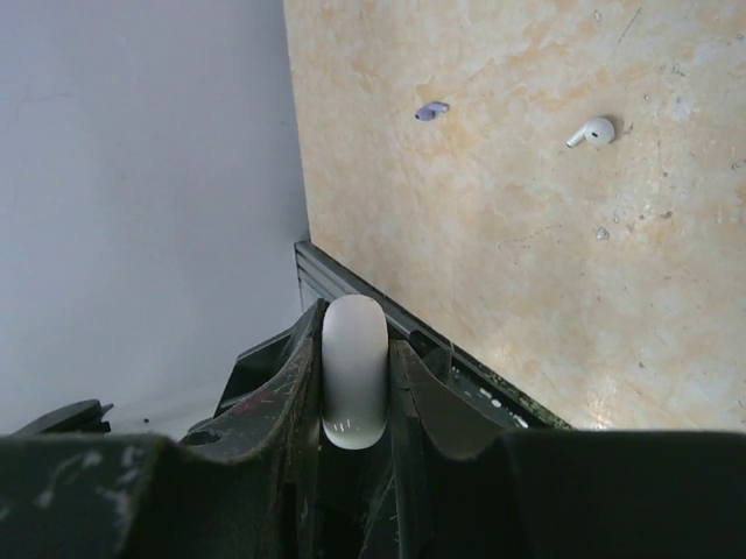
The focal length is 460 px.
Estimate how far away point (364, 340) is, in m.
0.134
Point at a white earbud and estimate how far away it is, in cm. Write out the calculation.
Pixel: (592, 131)
Edge pixels: (575, 133), (614, 129)
Apparent size = √((614 - 575)² + (133 - 129)²) = 39 px
Actual size ≈ 2.4 cm
Depth = focal length · actual size / apparent size = 460 · 2.4 / 39 = 28.3 cm
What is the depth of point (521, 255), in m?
0.365
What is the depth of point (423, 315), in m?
0.521
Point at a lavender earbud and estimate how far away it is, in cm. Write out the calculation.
Pixel: (429, 111)
Edge pixels: (417, 118), (446, 102)
Apparent size = √((446 - 417)² + (118 - 102)²) = 33 px
Actual size ≈ 2.9 cm
Depth = focal length · actual size / apparent size = 460 · 2.9 / 33 = 40.4 cm
